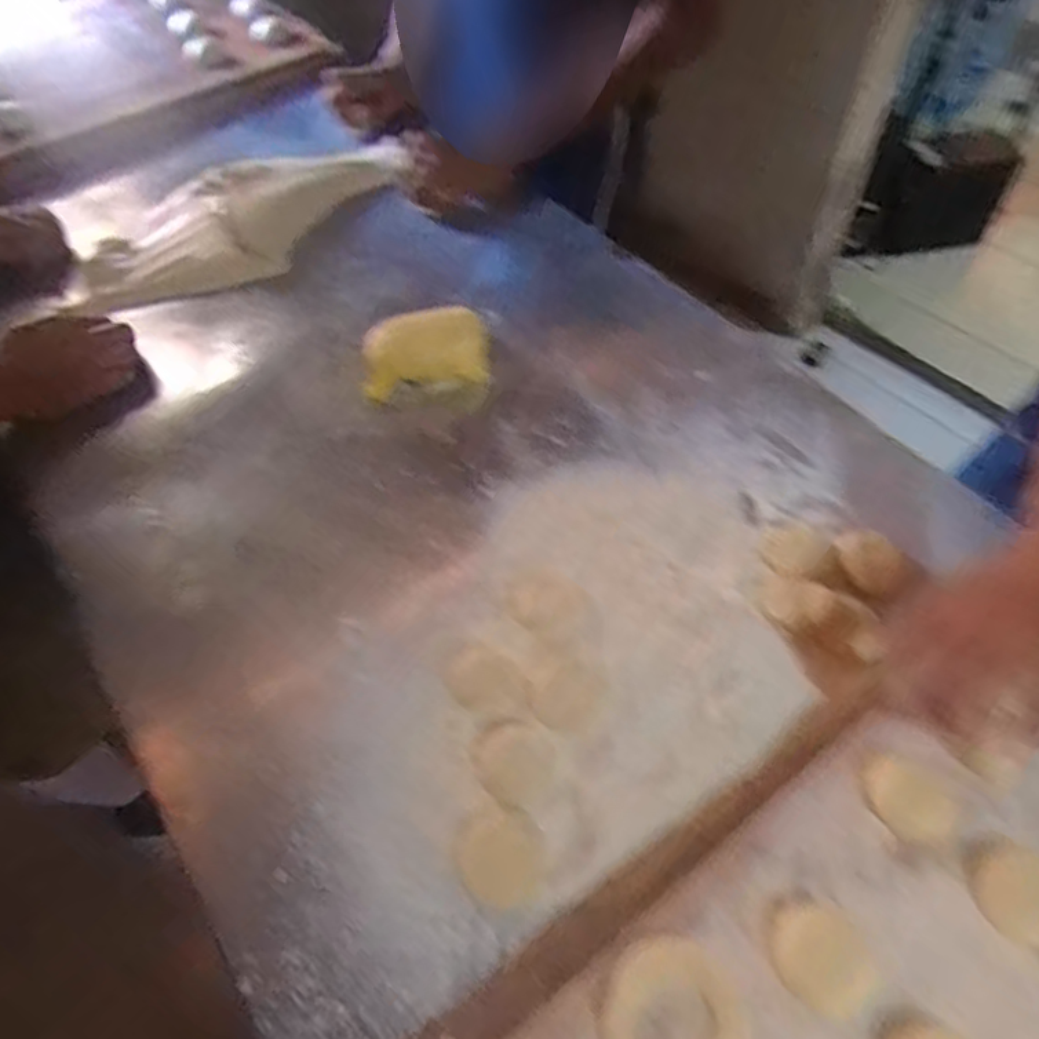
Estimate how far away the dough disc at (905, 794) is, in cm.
44.5
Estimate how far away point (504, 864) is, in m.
0.472
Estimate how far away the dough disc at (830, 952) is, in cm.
39.1
